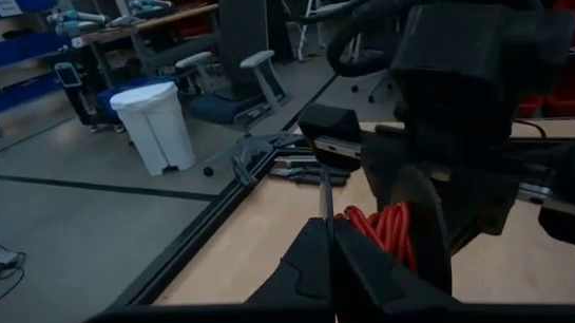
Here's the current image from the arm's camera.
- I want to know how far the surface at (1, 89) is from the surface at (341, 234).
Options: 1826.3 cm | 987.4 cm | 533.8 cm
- 533.8 cm
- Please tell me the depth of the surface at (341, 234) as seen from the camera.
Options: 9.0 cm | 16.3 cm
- 9.0 cm
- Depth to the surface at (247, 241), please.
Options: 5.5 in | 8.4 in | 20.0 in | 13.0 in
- 20.0 in
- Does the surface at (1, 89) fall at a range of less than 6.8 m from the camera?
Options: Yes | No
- Yes
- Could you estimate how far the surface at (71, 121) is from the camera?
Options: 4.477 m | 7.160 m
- 4.477 m
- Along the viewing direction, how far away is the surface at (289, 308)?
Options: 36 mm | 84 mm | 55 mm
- 36 mm
